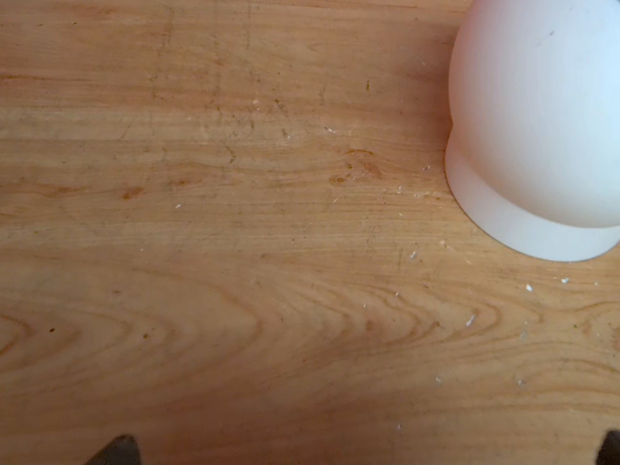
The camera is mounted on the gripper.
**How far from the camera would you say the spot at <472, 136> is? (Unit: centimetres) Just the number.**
17.0

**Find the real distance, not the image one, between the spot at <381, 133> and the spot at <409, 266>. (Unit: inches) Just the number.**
3.2

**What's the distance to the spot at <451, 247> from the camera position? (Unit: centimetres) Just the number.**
20.1

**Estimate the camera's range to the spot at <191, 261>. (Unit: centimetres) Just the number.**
19.9

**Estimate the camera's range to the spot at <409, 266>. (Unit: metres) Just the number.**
0.196

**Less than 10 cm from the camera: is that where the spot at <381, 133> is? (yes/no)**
No

